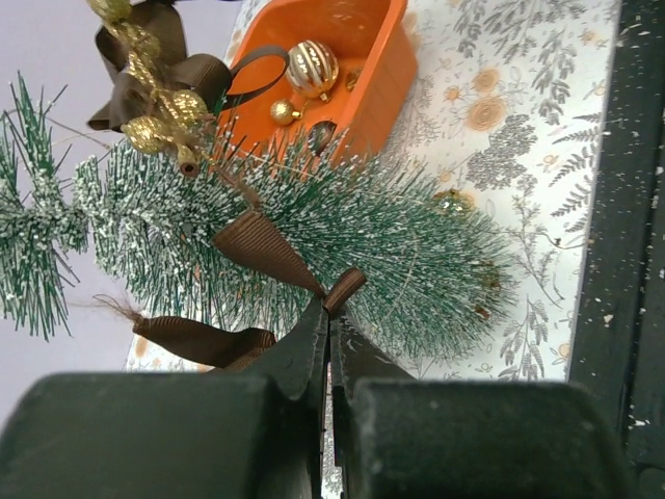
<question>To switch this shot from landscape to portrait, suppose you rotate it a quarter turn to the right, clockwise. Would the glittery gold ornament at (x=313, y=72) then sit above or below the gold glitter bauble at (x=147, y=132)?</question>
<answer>Below.</answer>
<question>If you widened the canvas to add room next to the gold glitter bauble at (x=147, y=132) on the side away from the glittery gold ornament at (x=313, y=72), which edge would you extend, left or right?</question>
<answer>Left.</answer>
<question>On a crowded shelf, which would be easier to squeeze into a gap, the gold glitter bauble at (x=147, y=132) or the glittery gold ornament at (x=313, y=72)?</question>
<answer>The gold glitter bauble.</answer>
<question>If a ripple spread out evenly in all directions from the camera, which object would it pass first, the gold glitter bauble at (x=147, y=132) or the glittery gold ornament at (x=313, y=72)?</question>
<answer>The gold glitter bauble.</answer>
